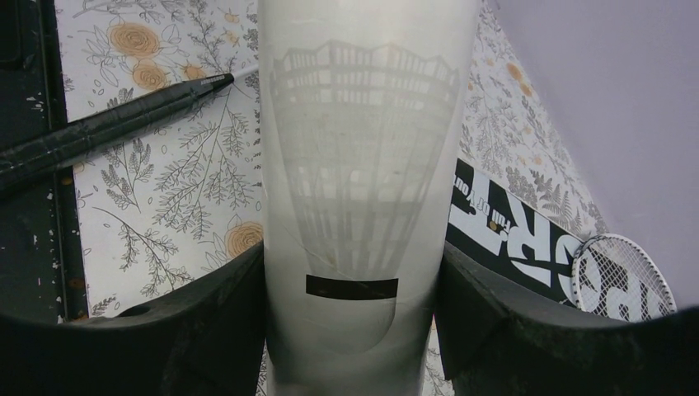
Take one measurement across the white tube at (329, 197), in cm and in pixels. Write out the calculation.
Real size ≈ 5.3 cm
Endpoints: (264, 197), (450, 197)
Size in pixels = 450 - 264 = 186 px
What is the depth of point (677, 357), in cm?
3.7
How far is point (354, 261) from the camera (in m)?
0.095
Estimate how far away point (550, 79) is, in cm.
66.0
